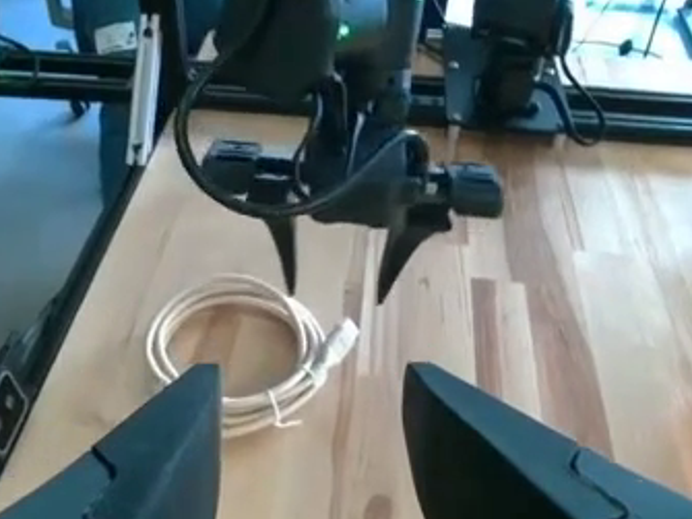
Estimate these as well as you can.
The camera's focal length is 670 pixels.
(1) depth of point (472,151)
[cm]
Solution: around 71.6 centimetres
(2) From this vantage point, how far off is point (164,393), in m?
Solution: around 0.089 metres
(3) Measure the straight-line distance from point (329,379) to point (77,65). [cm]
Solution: around 52.2 centimetres
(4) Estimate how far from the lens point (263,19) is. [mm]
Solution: around 310 millimetres
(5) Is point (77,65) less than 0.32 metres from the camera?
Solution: no
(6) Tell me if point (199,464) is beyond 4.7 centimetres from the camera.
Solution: yes
